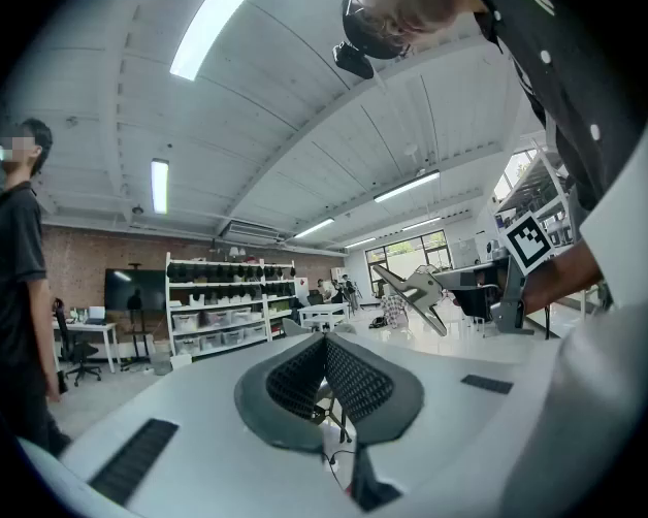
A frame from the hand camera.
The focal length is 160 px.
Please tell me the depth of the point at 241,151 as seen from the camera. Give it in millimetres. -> Approximately 1600 mm.
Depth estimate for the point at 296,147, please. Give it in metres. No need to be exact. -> It's roughly 1.55 m from the lens.
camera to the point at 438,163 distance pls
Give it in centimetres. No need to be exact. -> Roughly 214 cm.
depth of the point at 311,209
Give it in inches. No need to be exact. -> I'd estimate 137 in.
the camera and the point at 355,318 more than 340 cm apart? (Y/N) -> Y
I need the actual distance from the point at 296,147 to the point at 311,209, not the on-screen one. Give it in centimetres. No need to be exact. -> Just about 193 cm.
